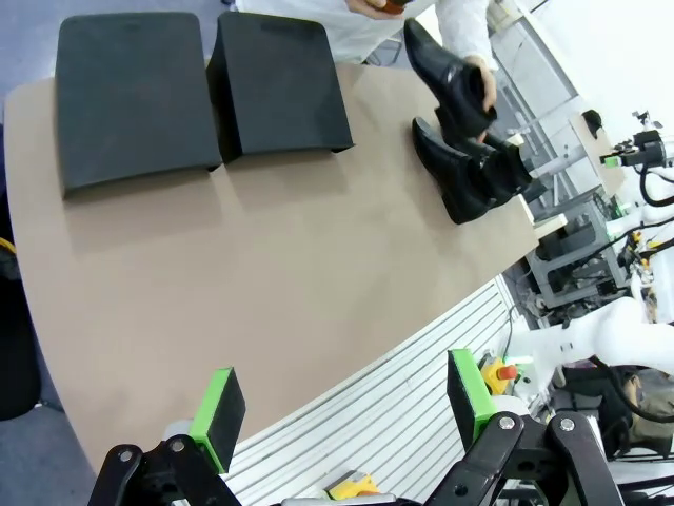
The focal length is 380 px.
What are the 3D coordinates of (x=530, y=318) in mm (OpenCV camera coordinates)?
(1361, 424, 2467)

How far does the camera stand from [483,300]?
3.377 feet

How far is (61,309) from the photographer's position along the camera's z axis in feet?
1.21

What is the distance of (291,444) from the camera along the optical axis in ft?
2.02

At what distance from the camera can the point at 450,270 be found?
0.78 m

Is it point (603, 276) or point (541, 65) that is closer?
point (603, 276)

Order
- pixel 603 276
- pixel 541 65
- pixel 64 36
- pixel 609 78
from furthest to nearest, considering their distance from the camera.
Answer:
pixel 541 65 > pixel 609 78 > pixel 603 276 > pixel 64 36

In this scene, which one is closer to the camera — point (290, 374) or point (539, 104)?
point (290, 374)

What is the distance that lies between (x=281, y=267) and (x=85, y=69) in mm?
398

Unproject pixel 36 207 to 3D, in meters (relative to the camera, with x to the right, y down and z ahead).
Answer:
(-0.388, -0.067, 0.379)

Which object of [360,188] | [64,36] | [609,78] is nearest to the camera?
[64,36]

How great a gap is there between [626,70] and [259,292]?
3.53 m

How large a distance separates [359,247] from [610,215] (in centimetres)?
235.7

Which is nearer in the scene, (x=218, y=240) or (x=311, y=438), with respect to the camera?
(x=218, y=240)

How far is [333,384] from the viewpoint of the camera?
0.55m

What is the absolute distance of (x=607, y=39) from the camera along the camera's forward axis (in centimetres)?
232.6

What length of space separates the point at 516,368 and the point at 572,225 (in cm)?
191.1

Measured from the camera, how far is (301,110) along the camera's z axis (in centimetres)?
57.6

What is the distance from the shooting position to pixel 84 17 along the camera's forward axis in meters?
0.36

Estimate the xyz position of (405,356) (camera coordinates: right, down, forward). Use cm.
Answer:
(14.8, 21.5, 81.7)

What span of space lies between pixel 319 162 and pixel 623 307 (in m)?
0.77

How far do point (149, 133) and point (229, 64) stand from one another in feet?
0.55

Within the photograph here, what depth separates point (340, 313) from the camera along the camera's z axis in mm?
595
